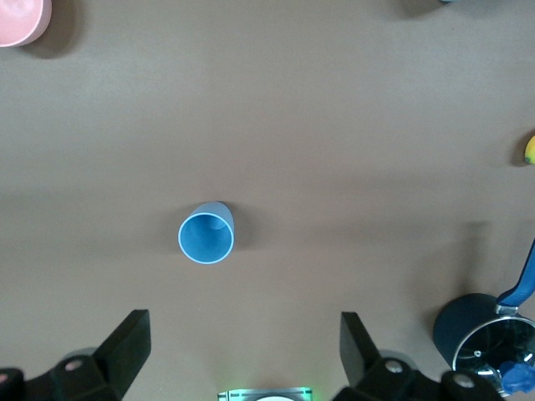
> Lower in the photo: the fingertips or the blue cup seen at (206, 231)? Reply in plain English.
The fingertips are lower in the photo.
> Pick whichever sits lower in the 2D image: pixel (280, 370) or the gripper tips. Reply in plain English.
Pixel (280, 370) is lower in the 2D image.
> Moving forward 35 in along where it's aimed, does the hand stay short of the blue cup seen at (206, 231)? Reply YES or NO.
NO
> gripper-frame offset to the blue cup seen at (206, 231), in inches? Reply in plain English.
Measured from the fingertips in gripper coordinates, the blue cup seen at (206, 231) lies 3.6 in left, 1.4 in down and 15.1 in forward.
